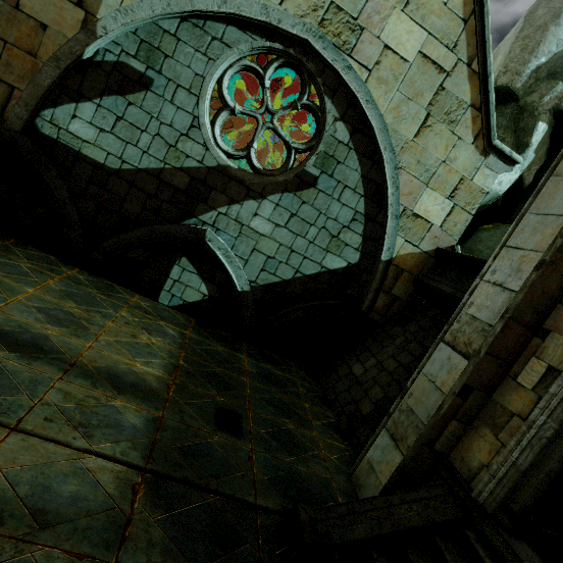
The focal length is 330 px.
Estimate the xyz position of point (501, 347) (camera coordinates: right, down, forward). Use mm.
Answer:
(2868, 858, 4388)

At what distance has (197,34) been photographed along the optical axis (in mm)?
6658

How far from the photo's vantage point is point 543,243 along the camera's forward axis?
4.32 m

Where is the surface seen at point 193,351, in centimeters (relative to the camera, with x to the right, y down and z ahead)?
(-181, 142, 663)

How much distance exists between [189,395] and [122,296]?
3.22m

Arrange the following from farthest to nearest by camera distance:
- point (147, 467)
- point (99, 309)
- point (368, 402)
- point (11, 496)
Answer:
1. point (368, 402)
2. point (99, 309)
3. point (147, 467)
4. point (11, 496)

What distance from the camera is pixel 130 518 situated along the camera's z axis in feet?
10.3

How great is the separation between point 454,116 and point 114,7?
7739 millimetres

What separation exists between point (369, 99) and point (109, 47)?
5.65 metres

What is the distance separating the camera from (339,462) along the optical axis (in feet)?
18.9

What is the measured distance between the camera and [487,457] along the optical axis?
4294 millimetres

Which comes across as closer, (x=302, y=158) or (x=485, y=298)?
(x=485, y=298)

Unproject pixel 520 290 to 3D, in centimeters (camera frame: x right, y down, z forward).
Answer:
(304, 11, 427)

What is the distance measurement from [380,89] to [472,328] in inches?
226

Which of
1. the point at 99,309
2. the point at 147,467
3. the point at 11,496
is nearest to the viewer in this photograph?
the point at 11,496

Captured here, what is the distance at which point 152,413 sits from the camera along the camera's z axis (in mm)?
4509

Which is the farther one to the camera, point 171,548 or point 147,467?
point 147,467

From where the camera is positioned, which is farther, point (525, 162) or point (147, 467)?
point (525, 162)

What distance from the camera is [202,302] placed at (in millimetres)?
8027

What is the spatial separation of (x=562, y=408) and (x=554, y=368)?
51 centimetres

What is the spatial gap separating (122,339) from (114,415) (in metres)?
1.88

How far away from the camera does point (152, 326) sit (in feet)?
21.9

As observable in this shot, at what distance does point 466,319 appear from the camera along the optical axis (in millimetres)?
4860
